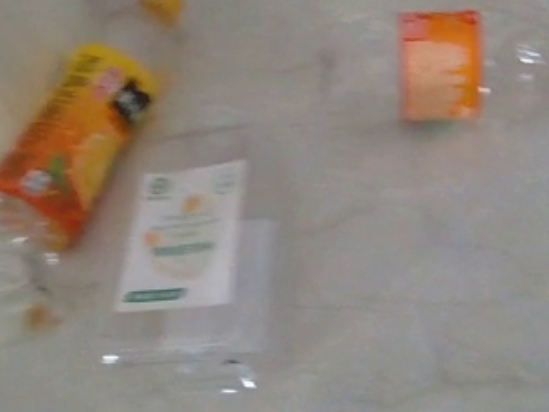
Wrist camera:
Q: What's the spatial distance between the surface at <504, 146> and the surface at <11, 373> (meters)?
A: About 0.307 m, straight-line.
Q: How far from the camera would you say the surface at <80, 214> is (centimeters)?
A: I'd estimate 42.9 cm.
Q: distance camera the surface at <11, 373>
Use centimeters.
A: Somewhere near 40.0 cm.
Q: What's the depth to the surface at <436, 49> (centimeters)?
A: About 37.9 cm from the camera.
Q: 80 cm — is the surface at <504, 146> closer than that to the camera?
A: yes
